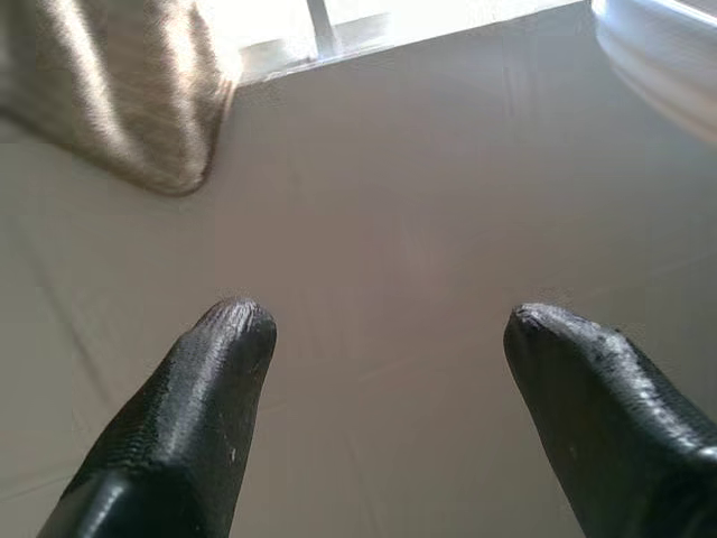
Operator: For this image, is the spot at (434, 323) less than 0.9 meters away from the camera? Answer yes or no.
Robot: Yes
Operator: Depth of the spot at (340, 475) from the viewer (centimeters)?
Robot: About 40.7 centimeters
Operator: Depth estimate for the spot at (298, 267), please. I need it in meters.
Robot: About 0.335 meters
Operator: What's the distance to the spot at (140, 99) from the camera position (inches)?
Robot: About 10.6 inches
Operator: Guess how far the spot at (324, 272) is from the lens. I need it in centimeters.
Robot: About 34.0 centimeters
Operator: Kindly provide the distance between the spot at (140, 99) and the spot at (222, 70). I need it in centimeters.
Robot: About 5.4 centimeters
